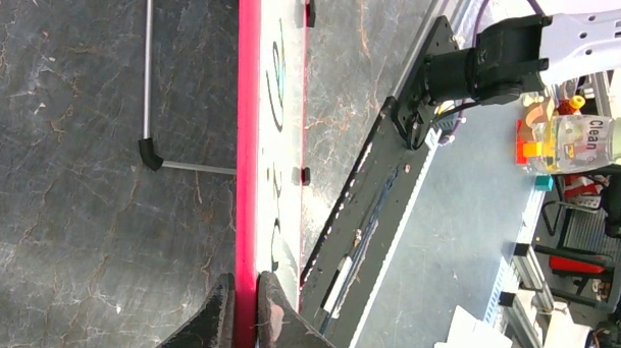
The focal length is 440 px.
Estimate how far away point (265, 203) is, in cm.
13.9
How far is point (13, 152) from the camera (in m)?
0.274
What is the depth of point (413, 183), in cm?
59.6
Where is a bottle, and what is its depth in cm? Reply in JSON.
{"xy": [589, 142], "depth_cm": 83.4}
